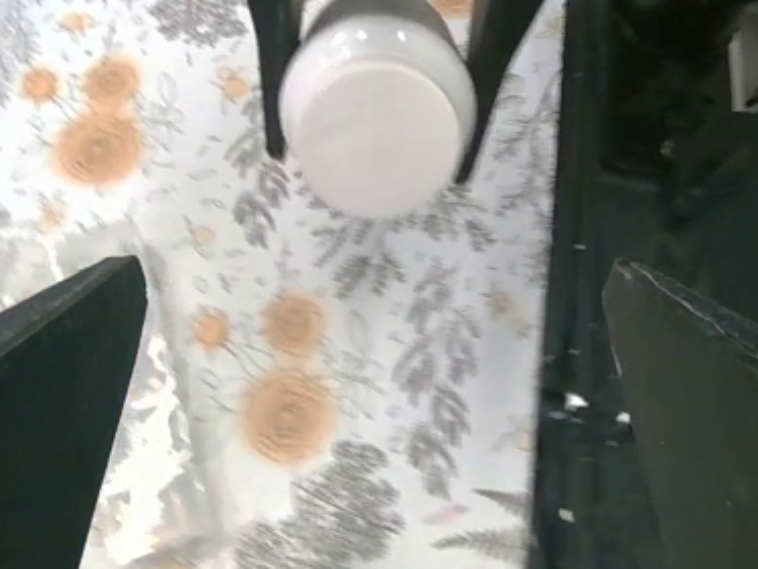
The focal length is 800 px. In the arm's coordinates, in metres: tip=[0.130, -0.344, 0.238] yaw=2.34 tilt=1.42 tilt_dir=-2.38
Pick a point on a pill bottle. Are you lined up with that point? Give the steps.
Pill bottle: at (380, 96)
Going straight down, the gripper lands at: (370, 491)
Gap right in the image ~ 0.001 m
Gap up in the image ~ 0.047 m
Image right, in the arm's axes = (cos(yaw), sin(yaw)) = (cos(2.34), sin(2.34)) = (-0.696, 0.718)
Image up, in the arm's axes = (-sin(yaw), cos(yaw)) = (-0.718, -0.696)
Move = gap right * image right + gap up * image up = 0.001 * (-0.696, 0.718) + 0.047 * (-0.718, -0.696) = (-0.034, -0.032) m
New position = tip + move = (0.130, -0.344) + (-0.034, -0.032) = (0.096, -0.376) m
Length of the move = sqrt((-0.034)**2 + (-0.032)**2) = 0.047 m
Lined up (within 0.02 m)? 0.047 >= 0.02, so no
